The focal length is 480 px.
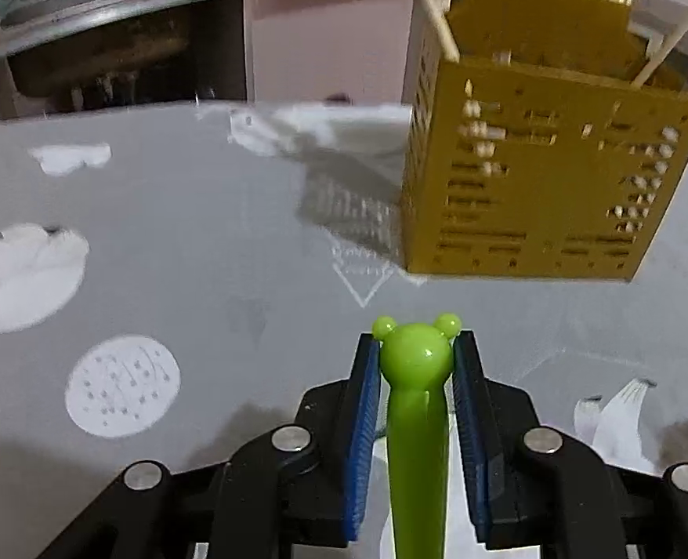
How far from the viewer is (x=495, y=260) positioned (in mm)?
269

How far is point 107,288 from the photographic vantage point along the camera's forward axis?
25.8 centimetres

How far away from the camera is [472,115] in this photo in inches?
8.13

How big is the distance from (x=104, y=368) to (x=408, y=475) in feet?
0.577

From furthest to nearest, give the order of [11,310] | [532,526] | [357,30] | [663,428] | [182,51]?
[357,30]
[182,51]
[11,310]
[663,428]
[532,526]

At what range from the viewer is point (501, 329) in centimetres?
25.0

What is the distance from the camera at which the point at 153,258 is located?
277 millimetres

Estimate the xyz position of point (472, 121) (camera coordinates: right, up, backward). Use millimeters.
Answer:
(58, 72, -208)

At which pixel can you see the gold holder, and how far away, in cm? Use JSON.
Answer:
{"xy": [541, 170], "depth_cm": 22.5}

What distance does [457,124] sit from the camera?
0.210 metres

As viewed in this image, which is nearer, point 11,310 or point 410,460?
point 410,460

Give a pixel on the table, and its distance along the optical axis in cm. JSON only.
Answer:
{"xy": [180, 233], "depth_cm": 29.2}

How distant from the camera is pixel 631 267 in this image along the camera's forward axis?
27.0 cm

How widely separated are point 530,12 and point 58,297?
1.049 ft

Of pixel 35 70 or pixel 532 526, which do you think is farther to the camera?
pixel 35 70

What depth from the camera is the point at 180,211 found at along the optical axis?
30.7 cm

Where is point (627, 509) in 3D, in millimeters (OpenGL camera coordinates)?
(43, -38, -61)

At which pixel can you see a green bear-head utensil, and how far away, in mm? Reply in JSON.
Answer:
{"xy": [415, 476], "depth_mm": 112}

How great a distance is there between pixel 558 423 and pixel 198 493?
186 mm

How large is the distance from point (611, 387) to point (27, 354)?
31.1cm
